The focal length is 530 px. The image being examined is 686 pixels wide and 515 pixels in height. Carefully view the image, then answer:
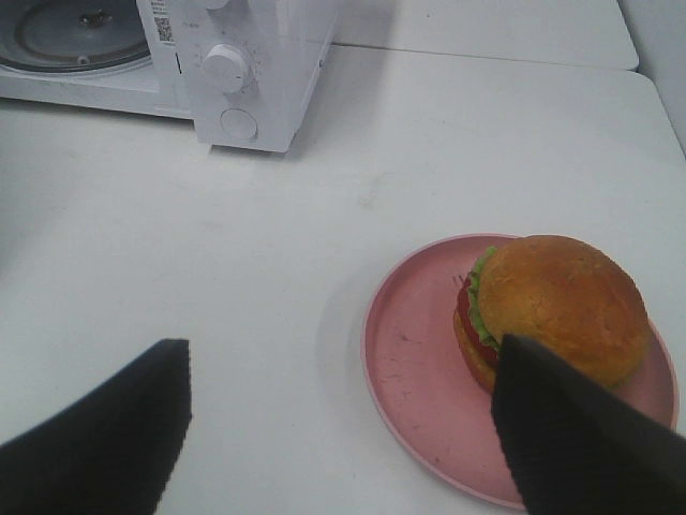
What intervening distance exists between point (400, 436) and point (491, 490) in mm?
63

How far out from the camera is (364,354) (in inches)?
14.68

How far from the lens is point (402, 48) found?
705mm

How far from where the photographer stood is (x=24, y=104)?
23.85 inches

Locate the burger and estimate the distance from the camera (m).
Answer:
(552, 311), 0.314 m

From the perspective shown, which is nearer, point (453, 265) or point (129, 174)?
point (453, 265)

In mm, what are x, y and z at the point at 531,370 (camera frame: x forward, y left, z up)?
(102, -36, -25)

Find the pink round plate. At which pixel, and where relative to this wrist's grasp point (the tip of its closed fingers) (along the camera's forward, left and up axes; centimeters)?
[413, 355], offset (27.5, -5.2, -5.7)

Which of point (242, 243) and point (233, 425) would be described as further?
point (242, 243)

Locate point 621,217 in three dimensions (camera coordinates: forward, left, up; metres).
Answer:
(0.504, -0.260, 0.018)

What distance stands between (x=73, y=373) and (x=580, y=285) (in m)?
0.351

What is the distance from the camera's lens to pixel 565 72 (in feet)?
2.193

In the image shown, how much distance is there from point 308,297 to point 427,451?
150 millimetres

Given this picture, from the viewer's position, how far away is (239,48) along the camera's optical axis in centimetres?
45.4

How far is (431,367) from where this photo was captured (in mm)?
390

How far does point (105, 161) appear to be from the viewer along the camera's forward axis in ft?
1.793

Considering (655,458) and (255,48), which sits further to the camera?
(255,48)

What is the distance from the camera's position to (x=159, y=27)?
17.90 inches

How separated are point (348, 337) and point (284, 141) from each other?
0.214m
